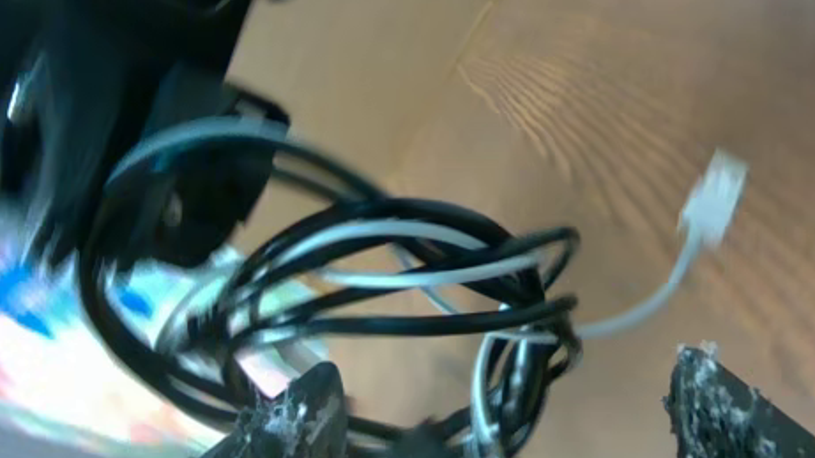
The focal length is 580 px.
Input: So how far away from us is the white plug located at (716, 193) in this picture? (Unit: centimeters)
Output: 34.5
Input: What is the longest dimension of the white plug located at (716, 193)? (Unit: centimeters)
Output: 5.1
